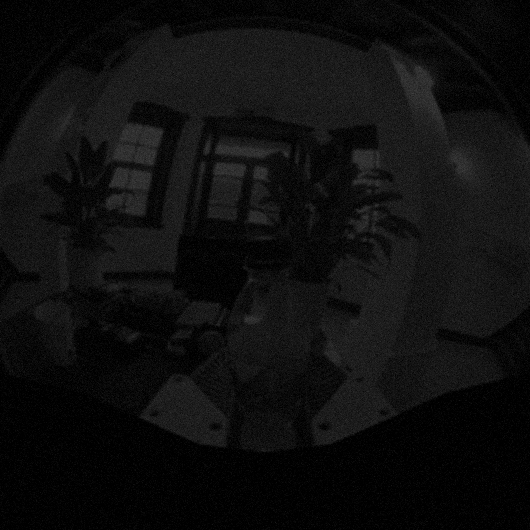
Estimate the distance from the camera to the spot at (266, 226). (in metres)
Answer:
5.49 metres
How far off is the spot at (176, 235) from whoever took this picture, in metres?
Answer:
5.06 metres
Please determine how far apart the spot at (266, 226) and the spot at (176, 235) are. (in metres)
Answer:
2.42 metres
